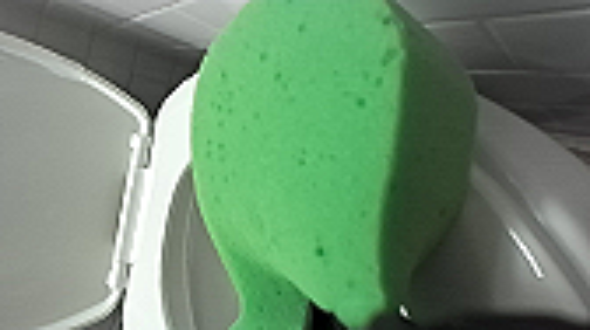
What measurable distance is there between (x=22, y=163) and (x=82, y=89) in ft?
0.35

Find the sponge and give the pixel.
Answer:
[324, 159]

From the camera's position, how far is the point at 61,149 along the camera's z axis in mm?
357

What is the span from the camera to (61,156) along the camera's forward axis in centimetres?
35.9

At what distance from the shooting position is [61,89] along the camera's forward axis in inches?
13.51

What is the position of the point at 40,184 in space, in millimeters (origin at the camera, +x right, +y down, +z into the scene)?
(-286, 19, 354)

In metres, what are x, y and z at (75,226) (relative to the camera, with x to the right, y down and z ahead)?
(-0.259, 0.072, 0.375)

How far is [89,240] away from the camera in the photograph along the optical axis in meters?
0.38

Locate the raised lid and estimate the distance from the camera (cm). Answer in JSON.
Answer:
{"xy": [61, 191], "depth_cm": 36.4}

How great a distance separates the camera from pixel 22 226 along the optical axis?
1.151 ft

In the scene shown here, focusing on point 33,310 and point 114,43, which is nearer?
point 33,310

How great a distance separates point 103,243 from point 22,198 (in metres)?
0.10

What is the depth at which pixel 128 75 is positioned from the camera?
23.55 inches

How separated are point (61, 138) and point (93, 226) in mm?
113

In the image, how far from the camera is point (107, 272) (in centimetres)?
39.5

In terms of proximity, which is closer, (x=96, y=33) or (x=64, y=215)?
(x=64, y=215)

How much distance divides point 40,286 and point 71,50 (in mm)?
403

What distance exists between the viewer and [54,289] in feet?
1.21
